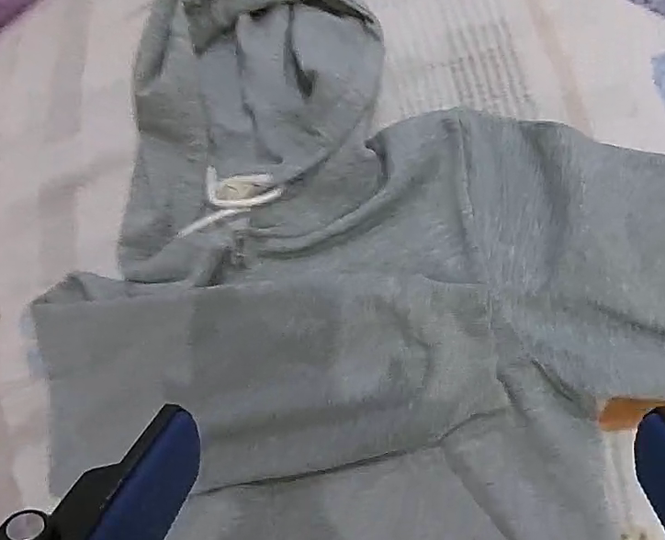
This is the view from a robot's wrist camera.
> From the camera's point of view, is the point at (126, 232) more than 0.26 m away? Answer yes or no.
Yes.
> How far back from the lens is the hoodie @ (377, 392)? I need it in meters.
Roughly 0.380 m.
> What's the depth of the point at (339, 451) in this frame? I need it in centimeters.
Roughly 38.3 cm.
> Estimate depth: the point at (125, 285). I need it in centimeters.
Roughly 46.9 cm.
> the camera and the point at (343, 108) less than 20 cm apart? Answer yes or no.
No.
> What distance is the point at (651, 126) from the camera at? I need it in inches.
Roughly 13.7 in.
